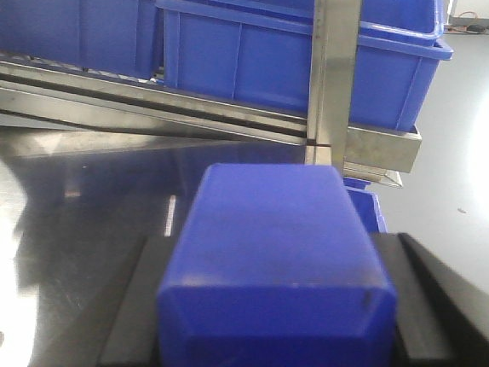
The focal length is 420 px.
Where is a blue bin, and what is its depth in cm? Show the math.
Pixel: (275, 281)
Edge pixels: (169, 265), (382, 265)
Apparent span = 382 - 169 = 213 px
Physical span ≈ 3.8 cm
Distance from the camera = focal length · physical span / apparent span = 420 · 3.8 / 213 = 7.5 cm
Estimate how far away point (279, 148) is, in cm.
67.1
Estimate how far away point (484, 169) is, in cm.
208.9
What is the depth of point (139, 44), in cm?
76.4
